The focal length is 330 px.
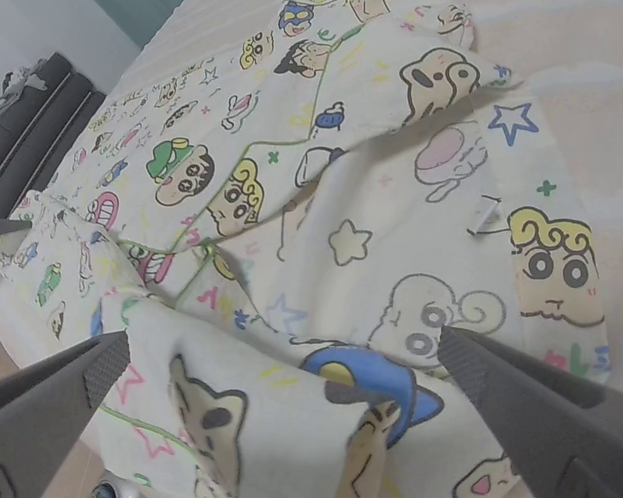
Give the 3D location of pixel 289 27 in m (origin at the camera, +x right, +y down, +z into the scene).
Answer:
(-0.017, -0.202, 0.255)

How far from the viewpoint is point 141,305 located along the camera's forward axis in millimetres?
133

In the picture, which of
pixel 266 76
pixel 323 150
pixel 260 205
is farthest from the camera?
pixel 266 76

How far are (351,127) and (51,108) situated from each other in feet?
6.820

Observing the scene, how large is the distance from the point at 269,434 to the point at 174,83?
1.305 feet

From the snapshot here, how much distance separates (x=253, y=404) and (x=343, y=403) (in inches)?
0.94

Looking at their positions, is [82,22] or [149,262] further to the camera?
[82,22]

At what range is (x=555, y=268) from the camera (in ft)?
0.341

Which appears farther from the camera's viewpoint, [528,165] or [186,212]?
[186,212]

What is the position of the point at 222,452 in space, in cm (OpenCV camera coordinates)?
(-2.3, 5.7, 8.3)

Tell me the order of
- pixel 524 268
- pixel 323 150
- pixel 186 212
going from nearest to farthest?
1. pixel 524 268
2. pixel 323 150
3. pixel 186 212

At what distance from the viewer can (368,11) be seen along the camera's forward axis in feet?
0.699

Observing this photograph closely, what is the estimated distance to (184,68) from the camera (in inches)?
14.55

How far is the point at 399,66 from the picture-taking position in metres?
0.144

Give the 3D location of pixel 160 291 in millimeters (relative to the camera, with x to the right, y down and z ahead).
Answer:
(-88, 28, 183)

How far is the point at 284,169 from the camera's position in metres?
0.180

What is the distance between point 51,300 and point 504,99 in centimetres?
36.5

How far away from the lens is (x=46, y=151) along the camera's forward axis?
4.677 feet

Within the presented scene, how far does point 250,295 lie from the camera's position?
16.6cm

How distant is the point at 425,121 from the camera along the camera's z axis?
0.163 m

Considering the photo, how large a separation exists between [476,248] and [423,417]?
6.6 centimetres

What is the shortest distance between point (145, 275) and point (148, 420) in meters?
0.092

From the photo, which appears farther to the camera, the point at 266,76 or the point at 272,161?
the point at 266,76
